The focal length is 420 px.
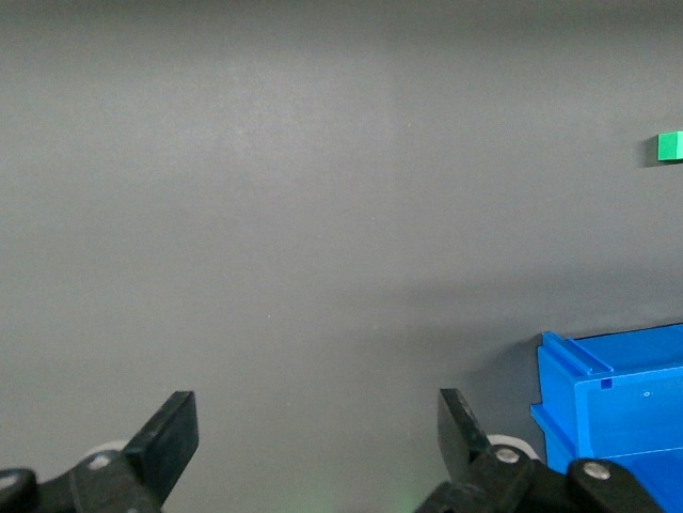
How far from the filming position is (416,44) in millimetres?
542

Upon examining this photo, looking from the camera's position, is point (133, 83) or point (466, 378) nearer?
point (133, 83)

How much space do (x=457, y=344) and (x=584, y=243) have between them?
231 millimetres

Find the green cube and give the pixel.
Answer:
[671,145]

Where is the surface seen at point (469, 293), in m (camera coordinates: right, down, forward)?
(0.181, 0.047, 0.602)

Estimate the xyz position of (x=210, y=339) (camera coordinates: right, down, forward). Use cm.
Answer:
(-20.3, 11.9, 62.6)

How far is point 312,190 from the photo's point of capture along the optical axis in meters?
0.582

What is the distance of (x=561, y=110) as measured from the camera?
0.552 m

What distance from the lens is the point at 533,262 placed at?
1.940 feet

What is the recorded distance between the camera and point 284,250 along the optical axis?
599 millimetres

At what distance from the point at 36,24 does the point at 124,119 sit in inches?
6.31

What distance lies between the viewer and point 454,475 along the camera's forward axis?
0.423ft

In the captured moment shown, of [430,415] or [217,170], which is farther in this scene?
[430,415]

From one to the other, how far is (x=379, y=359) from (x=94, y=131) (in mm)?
522

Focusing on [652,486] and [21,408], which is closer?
[652,486]

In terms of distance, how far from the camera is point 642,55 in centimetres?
53.7

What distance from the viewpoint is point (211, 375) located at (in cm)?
63.7
